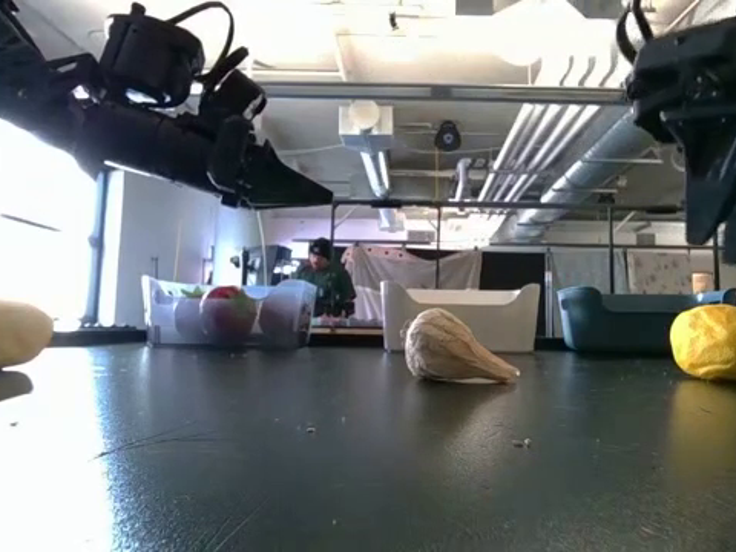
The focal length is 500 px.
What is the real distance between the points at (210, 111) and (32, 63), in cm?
13.2
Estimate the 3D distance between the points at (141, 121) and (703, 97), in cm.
42.0
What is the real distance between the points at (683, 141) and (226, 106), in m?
0.363
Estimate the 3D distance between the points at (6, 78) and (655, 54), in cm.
46.3
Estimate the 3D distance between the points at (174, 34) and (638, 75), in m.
0.387
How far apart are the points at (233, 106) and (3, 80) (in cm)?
16.7
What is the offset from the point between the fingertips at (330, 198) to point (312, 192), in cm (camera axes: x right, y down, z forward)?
-1.4, -0.3, -1.8
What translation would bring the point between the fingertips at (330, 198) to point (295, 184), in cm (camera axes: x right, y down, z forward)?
-2.8, -0.9, -2.7
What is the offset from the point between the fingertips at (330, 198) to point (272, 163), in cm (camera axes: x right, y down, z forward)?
-4.5, -2.5, -4.0
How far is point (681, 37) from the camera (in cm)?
26.0
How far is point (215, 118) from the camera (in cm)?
43.7
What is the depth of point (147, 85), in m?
0.435
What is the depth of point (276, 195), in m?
0.454
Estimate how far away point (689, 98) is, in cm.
33.5
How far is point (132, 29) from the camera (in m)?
0.433
